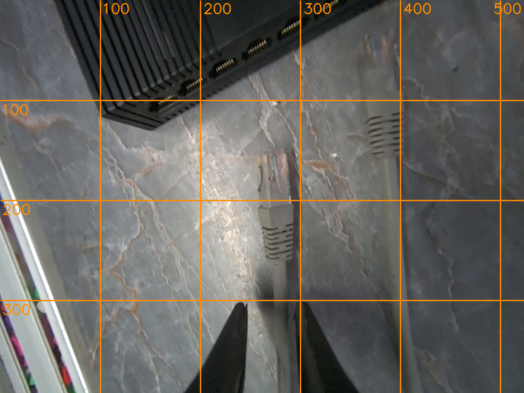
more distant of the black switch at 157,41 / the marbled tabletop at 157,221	The marbled tabletop
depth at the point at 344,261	0.10 m
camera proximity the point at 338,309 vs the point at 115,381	The point at 338,309
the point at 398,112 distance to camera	0.08 m
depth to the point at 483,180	0.08 m
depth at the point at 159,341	0.12 m
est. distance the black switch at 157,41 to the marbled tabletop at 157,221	0.08 m
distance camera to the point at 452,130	0.08 m
